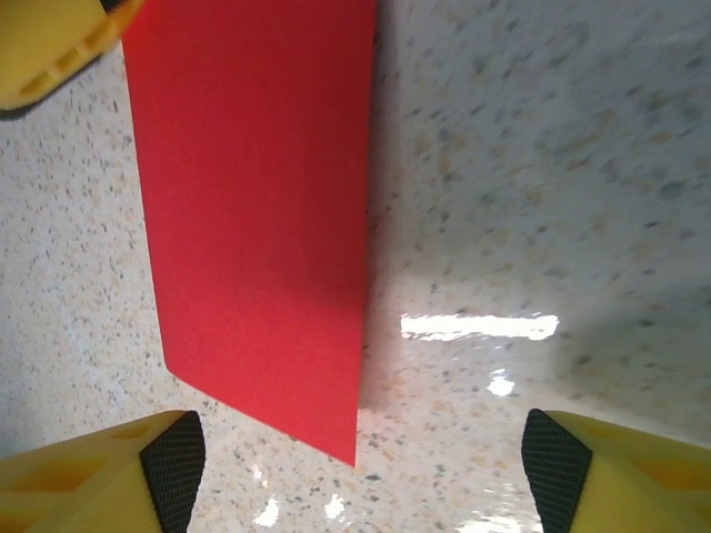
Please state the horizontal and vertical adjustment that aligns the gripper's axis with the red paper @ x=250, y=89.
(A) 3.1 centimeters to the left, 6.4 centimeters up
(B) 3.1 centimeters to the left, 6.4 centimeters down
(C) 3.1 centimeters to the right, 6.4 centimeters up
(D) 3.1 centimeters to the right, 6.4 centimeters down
A
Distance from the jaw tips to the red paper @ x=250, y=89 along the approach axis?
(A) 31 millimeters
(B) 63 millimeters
B
